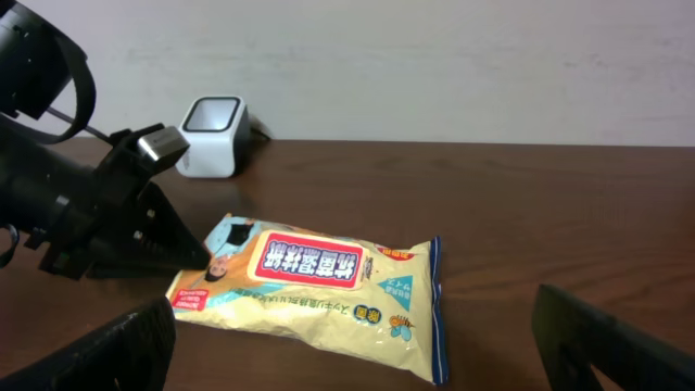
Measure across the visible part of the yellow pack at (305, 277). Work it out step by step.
True size ~ 18.7 cm
Edges: (210, 254), (439, 311)
Size in pixels = sqrt((439 - 210)**2 + (311 - 254)**2) = 236 px
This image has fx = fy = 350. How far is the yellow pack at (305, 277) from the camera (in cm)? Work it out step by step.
Distance = focal length * true size / size in pixels = 350 * 18.7 / 236 = 27.7 cm
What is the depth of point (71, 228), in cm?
22.6
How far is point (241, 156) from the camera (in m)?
0.524
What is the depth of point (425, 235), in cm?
37.9
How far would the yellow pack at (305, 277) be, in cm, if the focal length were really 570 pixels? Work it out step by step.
Distance = focal length * true size / size in pixels = 570 * 18.7 / 236 = 45.2 cm
